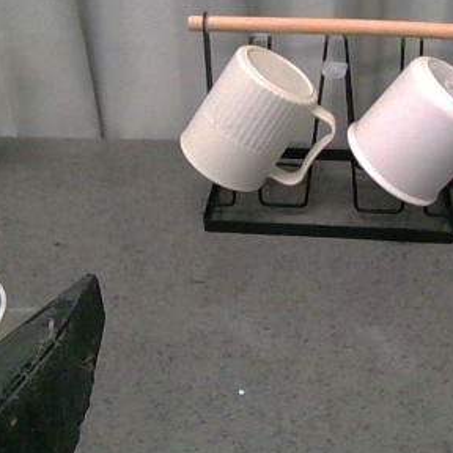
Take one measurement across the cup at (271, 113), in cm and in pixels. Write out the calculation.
Physical span ≈ 11.4 cm
Opposite edges: (223, 186), (300, 71)
Span in pixels = √((300 - 223)² + (186 - 71)²) = 138 px
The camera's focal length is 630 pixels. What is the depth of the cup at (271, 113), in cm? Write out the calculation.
Distance = focal length · physical span / span in pixels = 630 · 11.4 / 138 = 52.0 cm
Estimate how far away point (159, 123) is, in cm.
70.9
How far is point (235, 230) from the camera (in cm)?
56.4
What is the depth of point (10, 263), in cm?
53.0
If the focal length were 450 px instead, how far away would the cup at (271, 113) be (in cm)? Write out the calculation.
Distance = focal length · physical span / span in pixels = 450 · 11.4 / 138 = 37.2 cm
